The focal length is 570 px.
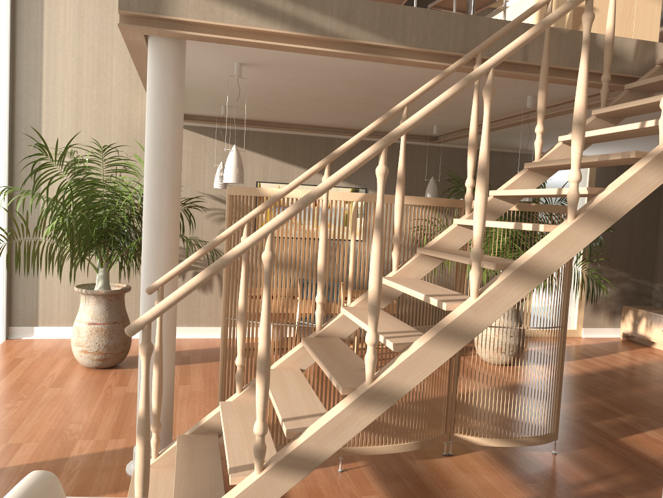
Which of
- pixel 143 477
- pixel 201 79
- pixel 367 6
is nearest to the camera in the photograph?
pixel 143 477

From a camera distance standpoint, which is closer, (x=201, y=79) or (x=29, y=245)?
(x=201, y=79)

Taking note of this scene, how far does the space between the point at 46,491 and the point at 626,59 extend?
3783 mm

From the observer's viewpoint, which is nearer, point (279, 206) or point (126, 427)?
point (279, 206)

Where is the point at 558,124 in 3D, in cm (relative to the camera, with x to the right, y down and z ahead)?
(204, -111, 516)

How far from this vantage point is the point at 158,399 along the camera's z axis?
2.95m

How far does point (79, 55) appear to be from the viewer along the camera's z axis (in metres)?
6.02

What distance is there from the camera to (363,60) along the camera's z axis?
3.30 metres

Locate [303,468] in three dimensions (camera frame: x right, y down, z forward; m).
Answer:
(-0.10, 0.83, 2.18)

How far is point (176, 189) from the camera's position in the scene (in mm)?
3165

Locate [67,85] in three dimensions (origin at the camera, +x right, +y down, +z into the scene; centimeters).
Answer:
(-276, -171, 601)

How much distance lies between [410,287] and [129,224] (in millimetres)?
3236

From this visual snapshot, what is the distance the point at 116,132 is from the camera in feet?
20.2

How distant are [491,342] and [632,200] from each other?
12.1ft

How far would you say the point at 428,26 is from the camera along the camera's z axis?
3267 millimetres

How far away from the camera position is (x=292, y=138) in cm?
661

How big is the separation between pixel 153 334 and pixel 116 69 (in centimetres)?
401

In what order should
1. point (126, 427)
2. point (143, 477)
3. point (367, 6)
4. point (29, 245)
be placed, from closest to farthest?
point (143, 477)
point (367, 6)
point (126, 427)
point (29, 245)

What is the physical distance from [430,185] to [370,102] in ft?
4.77

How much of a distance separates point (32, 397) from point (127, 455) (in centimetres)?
138

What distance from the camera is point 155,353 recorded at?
293cm

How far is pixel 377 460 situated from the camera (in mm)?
3578

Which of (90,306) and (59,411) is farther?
(90,306)
